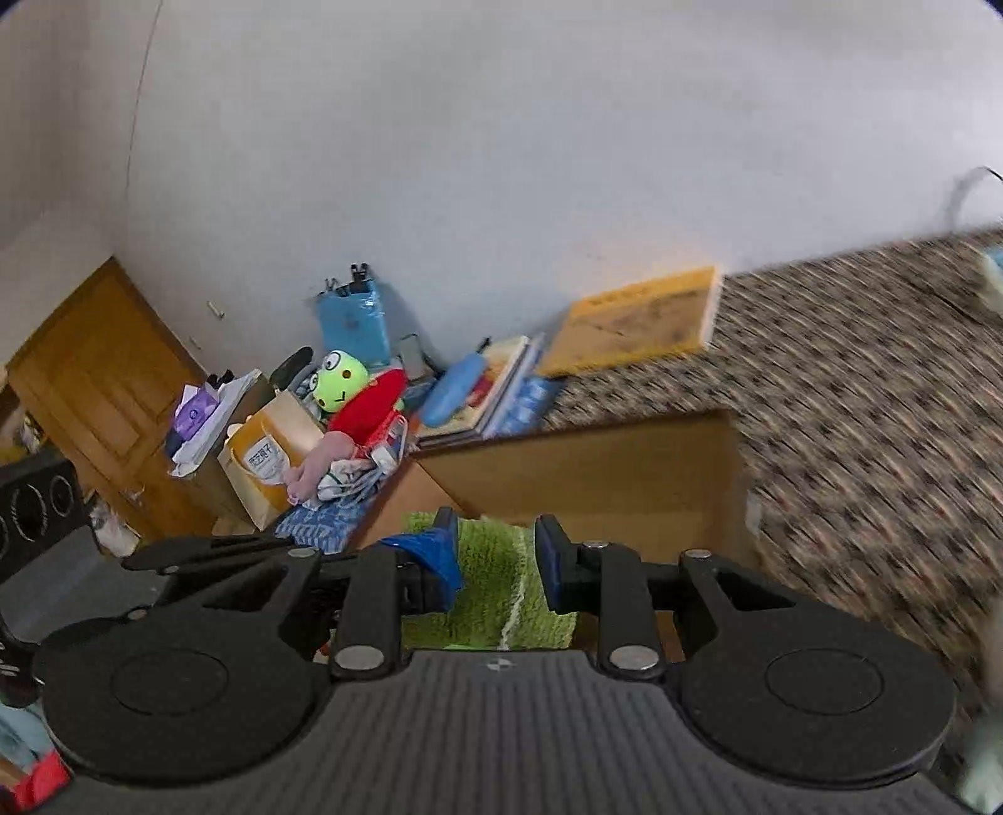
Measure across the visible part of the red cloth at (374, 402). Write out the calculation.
Actual span ≈ 16.3 cm
Opposite edges: (345, 432), (404, 373)
Apparent span = √((404 − 345)² + (432 − 373)²) = 83 px
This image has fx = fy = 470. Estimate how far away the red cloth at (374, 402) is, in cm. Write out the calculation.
Distance = focal length × actual span ÷ apparent span = 470 × 16.3 ÷ 83 = 92.3 cm
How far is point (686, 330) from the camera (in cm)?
53.5
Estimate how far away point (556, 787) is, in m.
0.04
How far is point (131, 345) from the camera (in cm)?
187.4
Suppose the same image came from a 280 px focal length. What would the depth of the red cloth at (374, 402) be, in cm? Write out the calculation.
Distance = focal length × actual span ÷ apparent span = 280 × 16.3 ÷ 83 = 55.0 cm
